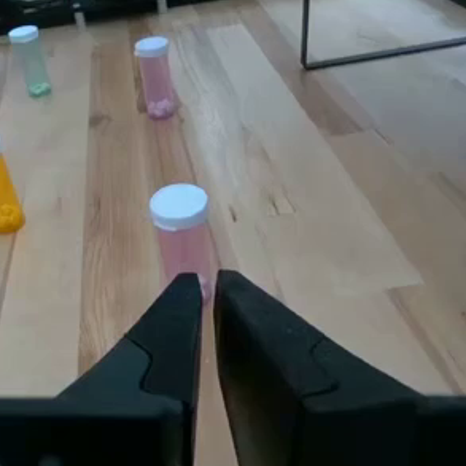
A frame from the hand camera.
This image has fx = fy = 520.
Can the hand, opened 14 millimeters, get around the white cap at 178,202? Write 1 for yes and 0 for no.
0
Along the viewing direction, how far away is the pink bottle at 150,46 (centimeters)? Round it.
39 centimeters
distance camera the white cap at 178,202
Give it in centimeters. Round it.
23 centimeters
